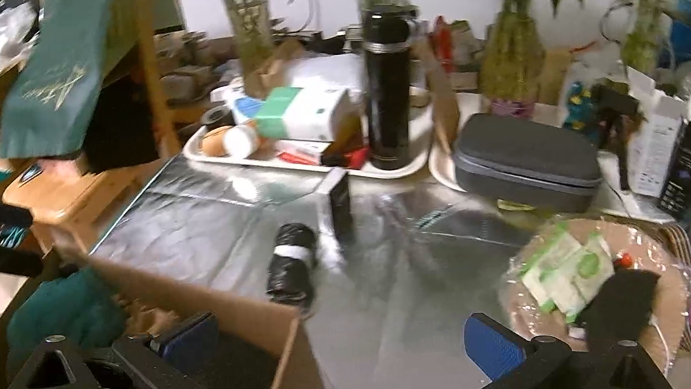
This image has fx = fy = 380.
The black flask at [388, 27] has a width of 5.7 centimetres.
